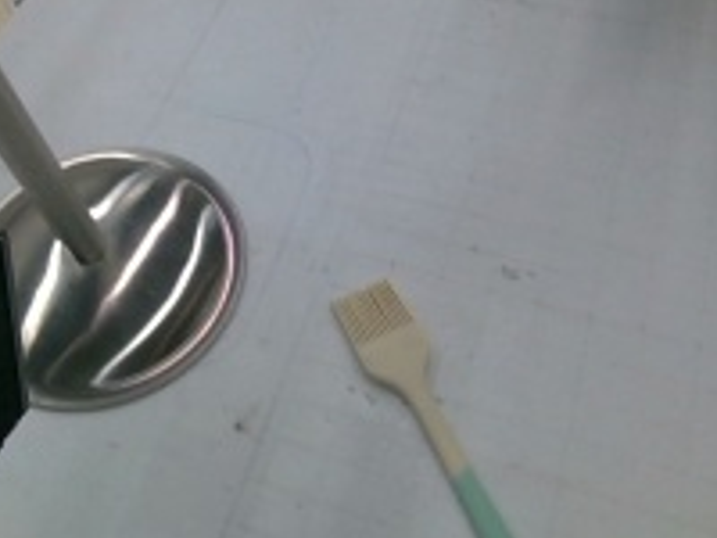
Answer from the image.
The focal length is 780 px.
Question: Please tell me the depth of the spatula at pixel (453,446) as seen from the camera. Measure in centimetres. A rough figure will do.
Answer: ~34 cm.

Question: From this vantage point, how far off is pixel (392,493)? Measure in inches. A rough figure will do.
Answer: ~13 in.

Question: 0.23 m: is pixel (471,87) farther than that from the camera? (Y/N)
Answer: Y.

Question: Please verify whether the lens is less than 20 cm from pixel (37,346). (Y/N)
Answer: N.

